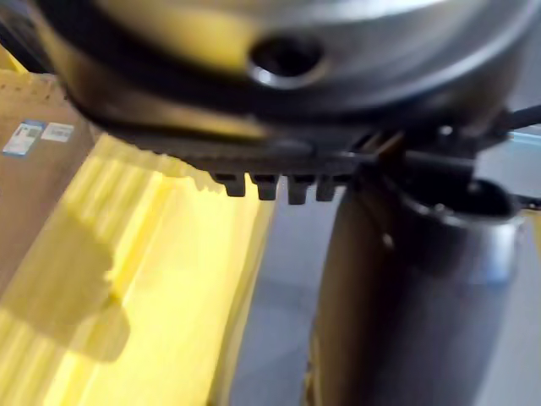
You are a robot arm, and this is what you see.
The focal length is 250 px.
> What distance separates the spot at (x=381, y=324) from the camera?
1. 5cm 2. 8cm 3. 18cm 4. 12cm
1. 5cm
> When you look at this picture and think about how far things are from the camera, which would you say is nearer, the spot at (x=465, y=105) or the spot at (x=55, y=338)?
1. the spot at (x=55, y=338) 2. the spot at (x=465, y=105)
2. the spot at (x=465, y=105)
> Depth to the spot at (x=355, y=161), please.
1. 3cm 2. 6cm
2. 6cm
> Report the point-to-point distance between the spot at (x=486, y=120) and the spot at (x=109, y=317).
1. 3cm 2. 16cm 3. 5cm 4. 9cm
2. 16cm
> If you measured from the camera, would the spot at (x=109, y=317) or the spot at (x=325, y=134) be closer?
1. the spot at (x=325, y=134) 2. the spot at (x=109, y=317)
1. the spot at (x=325, y=134)
> Could you estimate how far the spot at (x=486, y=120) is from the camera?
1. 4cm 2. 2cm 3. 5cm
3. 5cm
